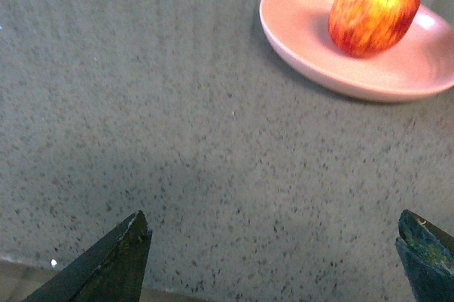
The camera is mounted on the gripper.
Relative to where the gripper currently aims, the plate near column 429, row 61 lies 17.4 centimeters right and 0.1 centimeters up.
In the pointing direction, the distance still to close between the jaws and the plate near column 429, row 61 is 21.6 centimeters.
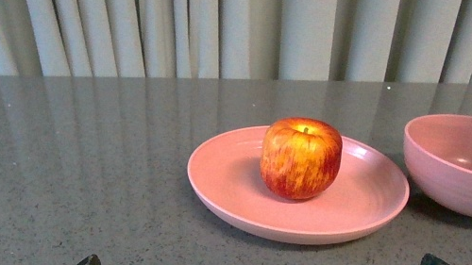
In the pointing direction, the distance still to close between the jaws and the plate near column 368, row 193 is 21.2 centimeters.
